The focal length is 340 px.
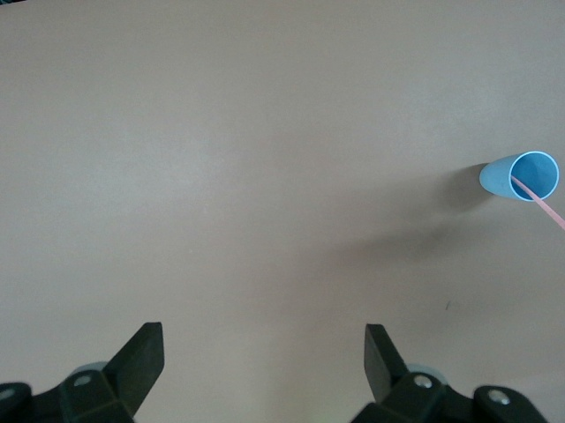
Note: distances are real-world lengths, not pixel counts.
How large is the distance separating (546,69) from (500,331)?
494 millimetres

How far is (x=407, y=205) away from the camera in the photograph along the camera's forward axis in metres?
0.632

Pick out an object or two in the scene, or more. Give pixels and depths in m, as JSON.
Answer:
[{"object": "cup", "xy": [521, 176], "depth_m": 0.586}]

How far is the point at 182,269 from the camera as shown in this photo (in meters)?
0.641

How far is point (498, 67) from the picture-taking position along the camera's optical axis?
60.9 centimetres

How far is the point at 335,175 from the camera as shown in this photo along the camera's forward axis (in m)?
0.626

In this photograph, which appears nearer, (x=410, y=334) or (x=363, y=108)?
(x=363, y=108)

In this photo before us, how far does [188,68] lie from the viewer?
1.989 ft

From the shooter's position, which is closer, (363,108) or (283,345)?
(363,108)

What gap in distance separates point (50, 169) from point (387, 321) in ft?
2.265

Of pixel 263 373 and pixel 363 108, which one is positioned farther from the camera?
pixel 263 373

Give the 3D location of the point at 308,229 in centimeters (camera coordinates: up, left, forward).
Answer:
(-2.6, -4.3, 63.6)

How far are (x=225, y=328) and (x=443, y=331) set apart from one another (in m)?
0.420

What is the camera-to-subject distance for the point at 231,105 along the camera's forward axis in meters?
0.613

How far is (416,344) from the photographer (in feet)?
2.161

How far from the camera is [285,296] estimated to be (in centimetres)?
64.8

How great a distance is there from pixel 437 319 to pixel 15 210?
2.693 feet

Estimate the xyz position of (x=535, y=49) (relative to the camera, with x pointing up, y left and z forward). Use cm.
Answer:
(29.6, -44.7, 60.7)
